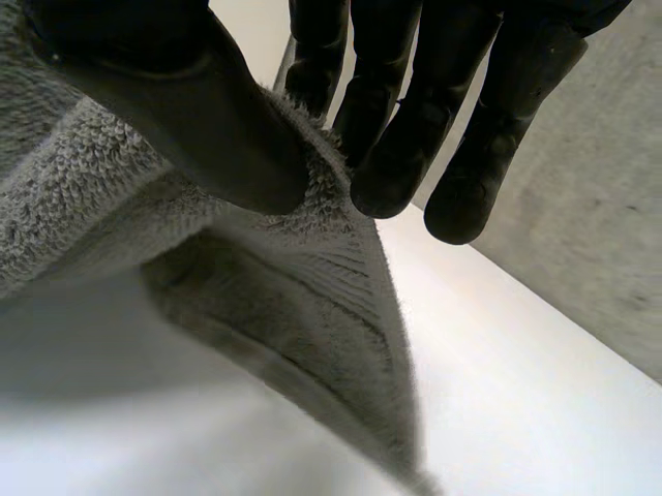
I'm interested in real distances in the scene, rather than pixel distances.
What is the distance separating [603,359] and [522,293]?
4.85 inches

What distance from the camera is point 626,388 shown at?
485 mm

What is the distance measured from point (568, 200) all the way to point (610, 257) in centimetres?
9.2

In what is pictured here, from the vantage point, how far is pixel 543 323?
532mm

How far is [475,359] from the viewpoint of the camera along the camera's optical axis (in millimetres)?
433

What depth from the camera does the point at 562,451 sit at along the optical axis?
38.7cm

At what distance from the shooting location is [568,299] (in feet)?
1.888

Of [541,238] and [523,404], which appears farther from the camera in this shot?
[541,238]

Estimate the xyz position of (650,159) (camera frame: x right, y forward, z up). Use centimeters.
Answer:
(39.9, 49.8, 10.5)

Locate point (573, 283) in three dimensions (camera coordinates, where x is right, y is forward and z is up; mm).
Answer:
(347, 570, -55)

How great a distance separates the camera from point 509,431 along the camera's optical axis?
383 mm

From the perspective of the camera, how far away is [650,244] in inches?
19.98

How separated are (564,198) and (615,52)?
191 mm

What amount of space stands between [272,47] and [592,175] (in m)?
0.653

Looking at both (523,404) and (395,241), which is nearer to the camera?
(523,404)

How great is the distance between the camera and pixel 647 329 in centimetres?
52.0

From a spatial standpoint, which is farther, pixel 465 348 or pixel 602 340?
pixel 602 340

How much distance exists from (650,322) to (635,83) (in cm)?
30.3

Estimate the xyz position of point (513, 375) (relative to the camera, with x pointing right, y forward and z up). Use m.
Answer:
(0.200, 0.435, -0.141)

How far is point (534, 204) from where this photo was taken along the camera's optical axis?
0.592 meters

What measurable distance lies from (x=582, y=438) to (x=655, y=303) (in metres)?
0.224
